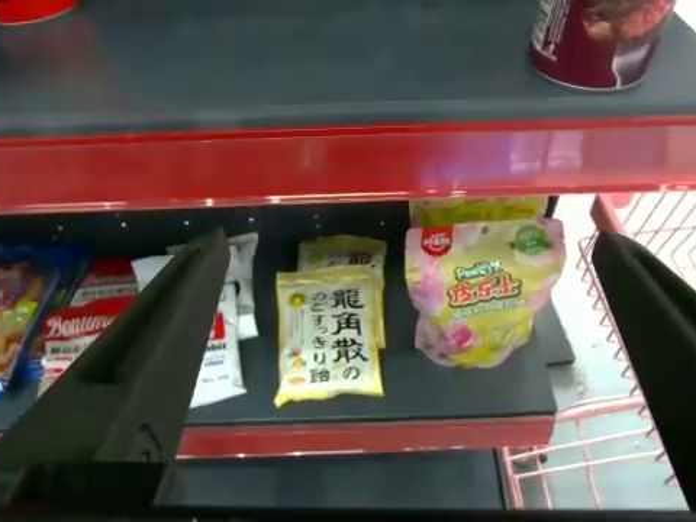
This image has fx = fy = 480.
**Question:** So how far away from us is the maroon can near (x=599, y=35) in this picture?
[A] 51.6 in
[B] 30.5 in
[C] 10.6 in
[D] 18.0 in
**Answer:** C

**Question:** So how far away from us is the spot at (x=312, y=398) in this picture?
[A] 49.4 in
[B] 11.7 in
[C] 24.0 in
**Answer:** C

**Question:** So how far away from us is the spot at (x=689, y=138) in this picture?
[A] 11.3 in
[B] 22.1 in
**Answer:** A

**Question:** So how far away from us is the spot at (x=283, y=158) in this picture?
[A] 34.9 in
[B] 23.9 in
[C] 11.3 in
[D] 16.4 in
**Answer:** C

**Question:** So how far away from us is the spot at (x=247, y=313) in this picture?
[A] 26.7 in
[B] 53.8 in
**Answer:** A

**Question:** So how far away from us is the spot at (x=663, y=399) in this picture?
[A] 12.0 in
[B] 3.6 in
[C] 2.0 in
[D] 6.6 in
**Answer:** B

